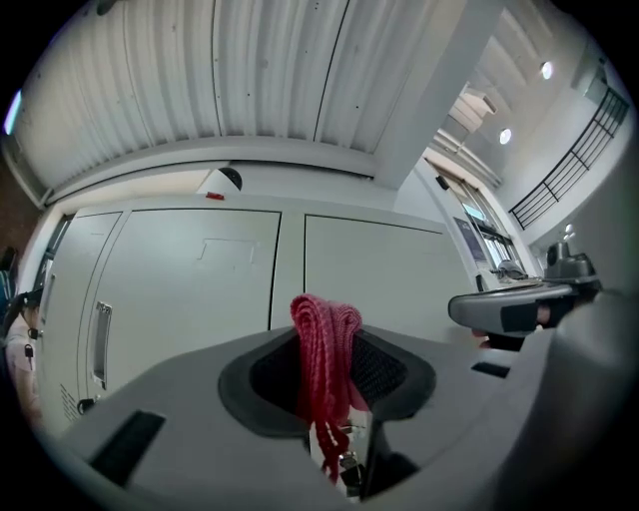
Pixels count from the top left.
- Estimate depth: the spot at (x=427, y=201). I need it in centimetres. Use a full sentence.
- From the lens, the spot at (x=427, y=201) is about 118.5 centimetres away.
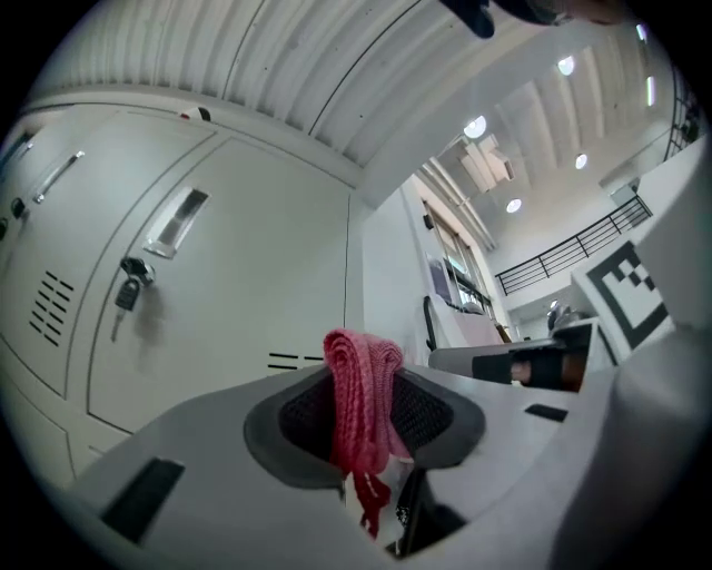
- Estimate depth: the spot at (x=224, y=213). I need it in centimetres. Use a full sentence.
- From the lens, the spot at (x=224, y=213) is about 16.3 centimetres away.
